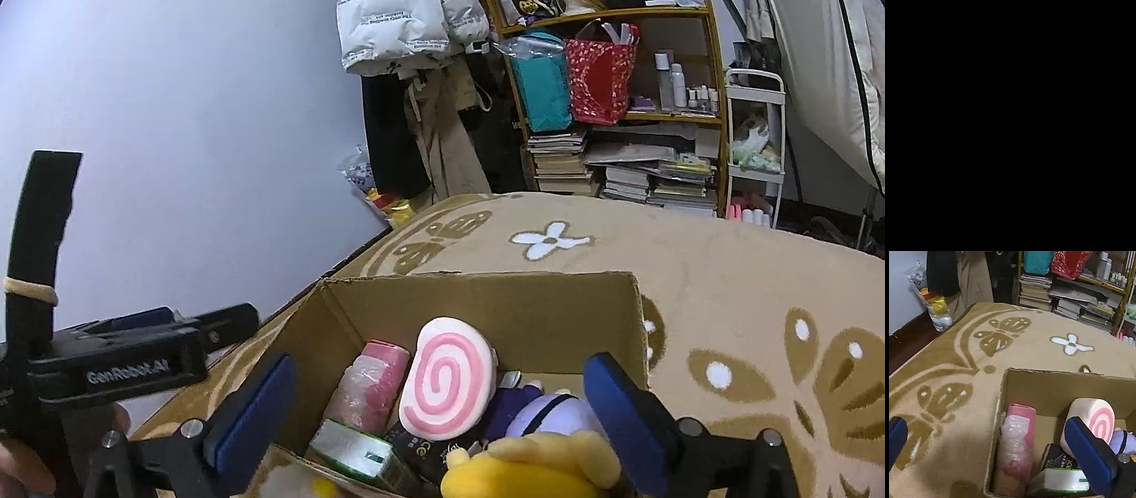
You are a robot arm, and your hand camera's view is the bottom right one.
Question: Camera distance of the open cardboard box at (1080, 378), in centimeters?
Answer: 22.8 centimeters

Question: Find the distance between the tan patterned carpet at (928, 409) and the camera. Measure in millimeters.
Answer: 307 millimeters

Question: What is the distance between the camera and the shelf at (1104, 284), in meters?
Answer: 0.908 meters

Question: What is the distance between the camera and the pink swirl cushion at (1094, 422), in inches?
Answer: 8.4 inches

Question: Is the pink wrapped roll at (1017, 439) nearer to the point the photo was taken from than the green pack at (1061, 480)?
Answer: No

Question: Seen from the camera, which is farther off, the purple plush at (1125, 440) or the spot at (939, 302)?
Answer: The spot at (939, 302)

